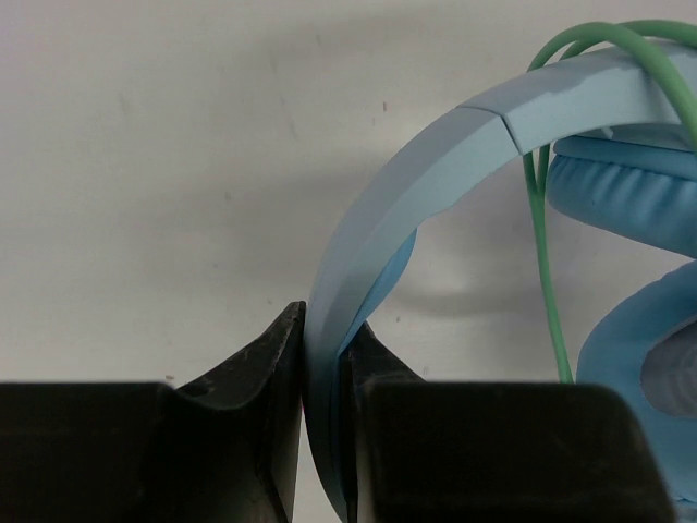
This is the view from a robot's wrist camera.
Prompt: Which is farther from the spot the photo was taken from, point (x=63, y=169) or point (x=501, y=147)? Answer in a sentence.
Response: Point (x=63, y=169) is the more distant one.

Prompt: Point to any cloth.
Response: The camera can't see the cloth from here.

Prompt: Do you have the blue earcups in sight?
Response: yes

